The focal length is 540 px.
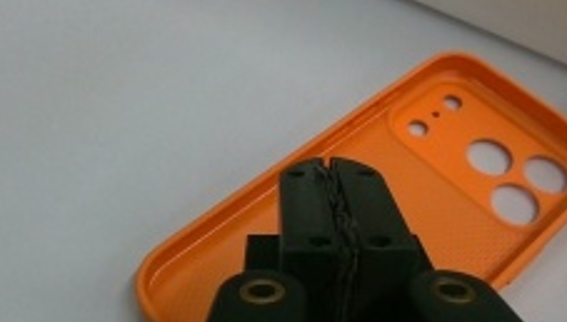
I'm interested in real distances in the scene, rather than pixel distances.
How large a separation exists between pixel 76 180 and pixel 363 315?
143 mm

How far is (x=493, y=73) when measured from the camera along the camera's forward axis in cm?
20.8

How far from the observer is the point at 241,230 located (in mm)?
173

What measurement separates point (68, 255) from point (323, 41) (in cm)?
13.3

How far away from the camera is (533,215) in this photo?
0.184 m

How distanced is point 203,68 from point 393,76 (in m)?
0.076

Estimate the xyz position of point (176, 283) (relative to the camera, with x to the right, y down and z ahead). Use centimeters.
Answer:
(-3.2, 3.7, 16.1)

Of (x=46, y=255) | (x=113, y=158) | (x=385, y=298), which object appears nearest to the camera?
(x=385, y=298)

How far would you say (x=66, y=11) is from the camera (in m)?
0.235

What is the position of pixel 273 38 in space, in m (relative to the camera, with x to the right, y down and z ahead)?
(-0.004, -0.051, 0.231)

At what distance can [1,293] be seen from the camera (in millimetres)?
158

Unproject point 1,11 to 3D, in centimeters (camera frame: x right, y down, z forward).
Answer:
(-12.1, -6.4, 23.3)

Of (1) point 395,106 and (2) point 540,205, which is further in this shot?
(1) point 395,106

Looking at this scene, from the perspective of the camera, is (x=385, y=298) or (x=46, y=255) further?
(x=46, y=255)

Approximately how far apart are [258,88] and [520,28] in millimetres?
110

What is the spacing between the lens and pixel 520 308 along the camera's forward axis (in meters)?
0.164

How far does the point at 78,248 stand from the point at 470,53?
172 mm

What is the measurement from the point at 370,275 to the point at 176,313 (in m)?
0.105

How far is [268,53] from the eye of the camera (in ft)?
0.738

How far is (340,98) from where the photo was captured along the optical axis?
212 millimetres

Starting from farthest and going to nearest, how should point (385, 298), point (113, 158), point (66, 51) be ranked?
point (66, 51), point (113, 158), point (385, 298)

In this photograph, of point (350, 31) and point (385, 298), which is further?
point (350, 31)

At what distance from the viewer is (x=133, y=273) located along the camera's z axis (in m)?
0.164
